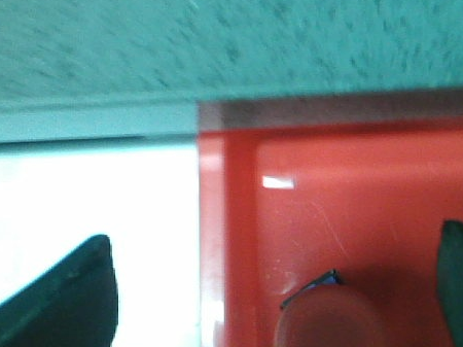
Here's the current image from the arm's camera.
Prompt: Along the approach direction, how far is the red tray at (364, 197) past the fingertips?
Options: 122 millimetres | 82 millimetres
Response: 122 millimetres

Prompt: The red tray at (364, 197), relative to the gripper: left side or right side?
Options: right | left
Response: right

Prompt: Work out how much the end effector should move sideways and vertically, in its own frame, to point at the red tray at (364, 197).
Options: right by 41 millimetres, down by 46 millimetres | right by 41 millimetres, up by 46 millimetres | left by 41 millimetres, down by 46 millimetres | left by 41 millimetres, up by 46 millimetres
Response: right by 41 millimetres, down by 46 millimetres

